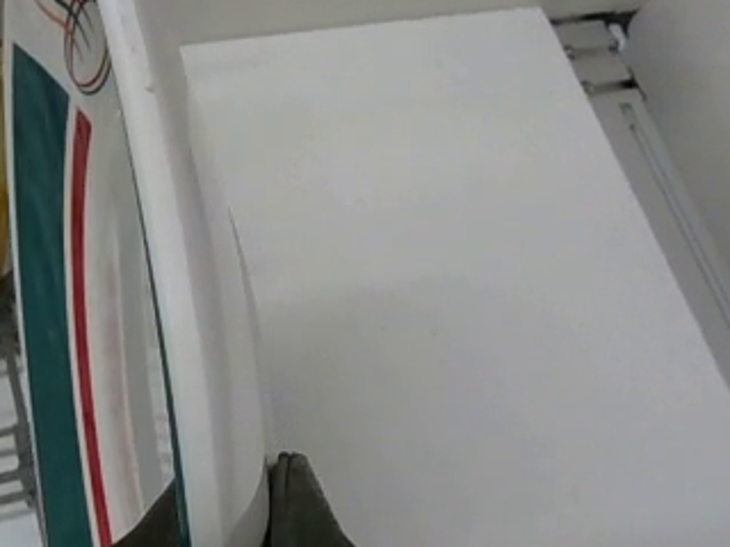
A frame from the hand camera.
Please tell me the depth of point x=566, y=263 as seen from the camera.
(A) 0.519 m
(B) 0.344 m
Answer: A
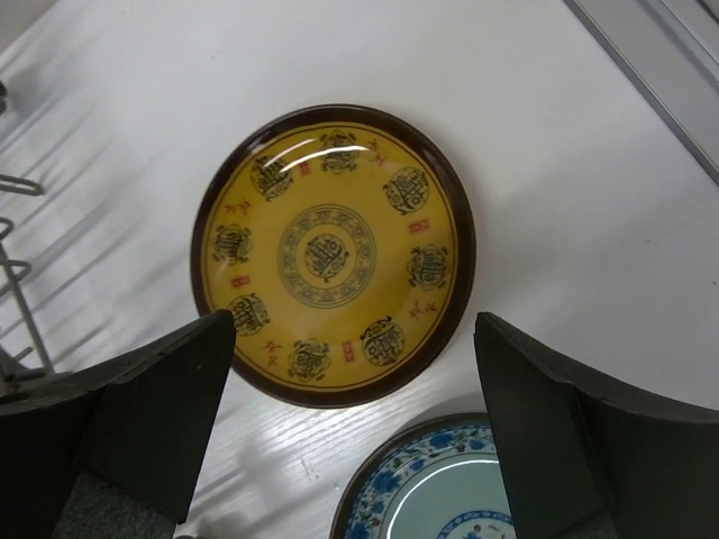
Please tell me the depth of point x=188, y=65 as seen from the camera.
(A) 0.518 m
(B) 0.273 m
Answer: B
